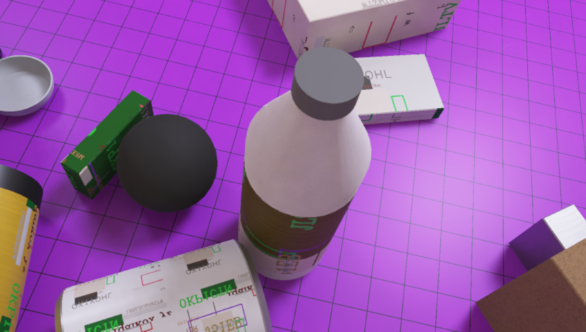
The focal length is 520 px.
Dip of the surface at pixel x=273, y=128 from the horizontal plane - 62 degrees
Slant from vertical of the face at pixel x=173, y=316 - 82 degrees
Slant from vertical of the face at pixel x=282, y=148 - 28 degrees
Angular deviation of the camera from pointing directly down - 29 degrees
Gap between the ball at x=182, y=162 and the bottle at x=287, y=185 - 2.5 centimeters
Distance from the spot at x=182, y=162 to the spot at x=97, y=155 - 6.5 centimeters
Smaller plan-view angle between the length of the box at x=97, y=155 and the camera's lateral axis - 59 degrees
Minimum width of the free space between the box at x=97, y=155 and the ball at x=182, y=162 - 0.5 centimeters
